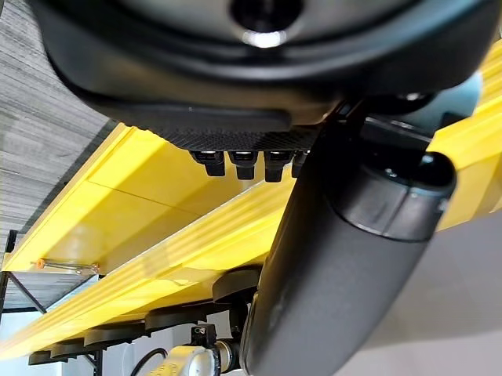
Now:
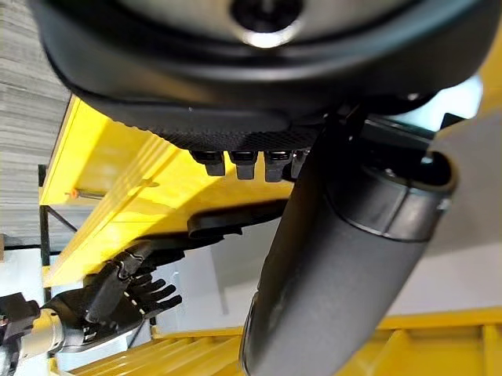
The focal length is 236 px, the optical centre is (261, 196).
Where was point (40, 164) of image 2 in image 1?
[12, 229]
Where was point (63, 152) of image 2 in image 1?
[40, 231]
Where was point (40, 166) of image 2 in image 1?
[11, 231]
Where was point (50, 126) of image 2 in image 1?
[32, 201]
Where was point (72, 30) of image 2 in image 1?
on the gripper
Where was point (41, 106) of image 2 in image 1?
[29, 186]
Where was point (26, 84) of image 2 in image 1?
[20, 170]
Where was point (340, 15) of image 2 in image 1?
on the gripper
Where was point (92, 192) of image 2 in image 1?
[58, 262]
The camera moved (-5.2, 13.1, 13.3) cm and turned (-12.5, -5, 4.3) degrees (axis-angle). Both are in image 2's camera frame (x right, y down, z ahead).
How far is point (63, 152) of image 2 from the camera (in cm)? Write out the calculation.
Match in image 1: (40, 231)
Lens distortion: small
With the camera's turn undone = (40, 231) rotated by (12.5, 5, -4.3) degrees = (80, 193)
Parallax in y = 193 - 152 = 41 px
Pixels from centre = 193 - 196 = -3 px
Depth = (focal length * move down - pixels from centre * move ahead) / parallax = (236 * 13.1 - (-3) * 13.3) / 41 = (3091.6 - (-39.9)) / 41 = 3131.5 / 41 = 76.4 cm
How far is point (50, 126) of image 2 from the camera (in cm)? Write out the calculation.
Match in image 1: (32, 201)
Lens distortion: small
With the camera's turn undone = (32, 201) rotated by (12.5, 5, -4.3) degrees = (66, 166)
Parallax in y = 166 - 126 = 40 px
Pixels from centre = 166 - 196 = -30 px
Depth = (focal length * move down - pixels from centre * move ahead) / parallax = (236 * 13.1 - (-30) * 13.3) / 40 = (3091.6 - (-399)) / 40 = 3490.6 / 40 = 87.3 cm
